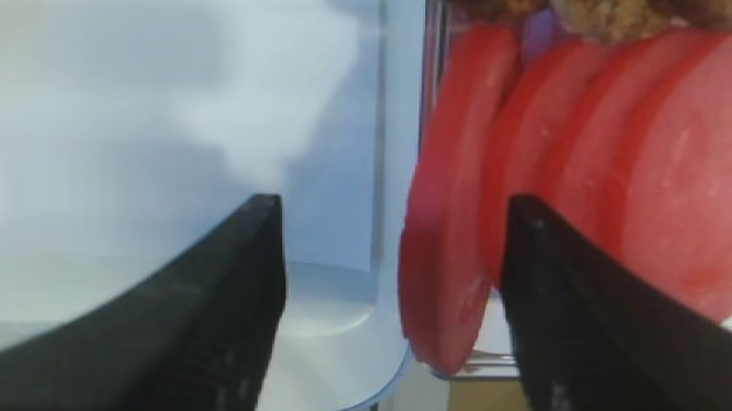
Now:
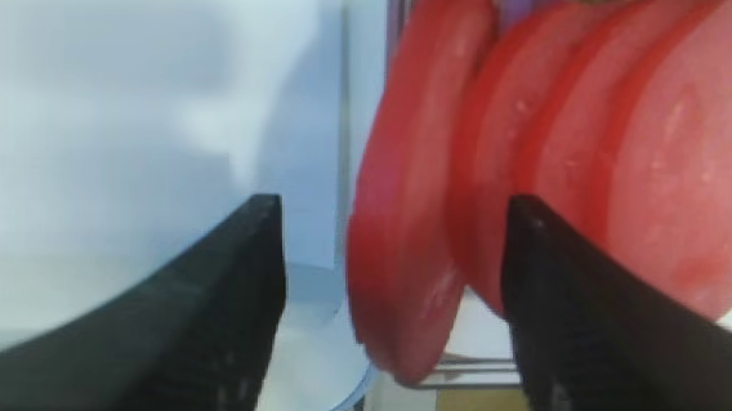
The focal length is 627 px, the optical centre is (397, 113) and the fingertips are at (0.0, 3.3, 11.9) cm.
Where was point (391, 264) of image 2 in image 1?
[437, 269]
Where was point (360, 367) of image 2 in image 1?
[394, 363]
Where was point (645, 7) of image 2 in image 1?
[654, 44]
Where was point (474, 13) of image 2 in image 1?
[503, 52]
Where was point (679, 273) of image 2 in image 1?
[687, 280]
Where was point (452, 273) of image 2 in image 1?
[481, 277]
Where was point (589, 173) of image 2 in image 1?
[605, 190]
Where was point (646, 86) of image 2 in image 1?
[656, 114]
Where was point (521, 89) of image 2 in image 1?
[545, 116]
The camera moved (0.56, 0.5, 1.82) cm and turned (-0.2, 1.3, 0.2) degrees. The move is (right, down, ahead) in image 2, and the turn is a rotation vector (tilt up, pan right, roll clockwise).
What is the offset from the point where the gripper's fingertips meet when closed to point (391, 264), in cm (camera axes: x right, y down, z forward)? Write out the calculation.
Same point in image 1: (437, 269)
Lens distortion: small
Without the rotation = (437, 269) rotated by (0.2, -1.3, -0.2) degrees = (423, 266)
Shift in x = 423 - 391 = 32 px
Pixels from centre = 423 - 397 = 26 px
Depth = (focal length · move right - pixels from centre · move ahead) / shift = (627 · 0.56 - 26 · 1.82) / 32 = (351.12 - 47.32) / 32 = 303.8 / 32 = 9.5 cm
Right of the camera = (x - centre x) · depth / focal length = (391 - 397) · 9.5 / 627 = -0.1 cm
Down from the camera = (y - centre y) · depth / focal length = (264 - 113) · 9.5 / 627 = 2.3 cm
Offset = (right, down, depth) - fingertips = (-0.1, 2.3, 9.5) - (0.0, 3.3, 11.9) = (-0.1, -1.0, -2.4) cm
Between the fingers? no
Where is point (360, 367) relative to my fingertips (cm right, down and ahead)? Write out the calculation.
Same point in image 1: (394, 363)
Lens distortion: small
Without the rotation = (394, 363) rotated by (0.2, -1.3, -0.2) degrees = (381, 361)
Shift in x = 381 - 360 = 21 px
Pixels from centre = 381 - 397 = -16 px
Depth = (focal length · move right - pixels from centre · move ahead) / shift = (627 · 0.56 - (-16) · 1.82) / 21 = (351.12 - (-29.12)) / 21 = 380.24 / 21 = 18.1 cm
Right of the camera = (x - centre x) · depth / focal length = (360 - 397) · 18.1 / 627 = -1.1 cm
Down from the camera = (y - centre y) · depth / focal length = (367 - 113) · 18.1 / 627 = 7.3 cm
Offset = (right, down, depth) - fingertips = (-1.1, 7.3, 18.1) - (0.0, 3.3, 11.9) = (-1.1, 4.0, 6.2) cm
Between the fingers? no
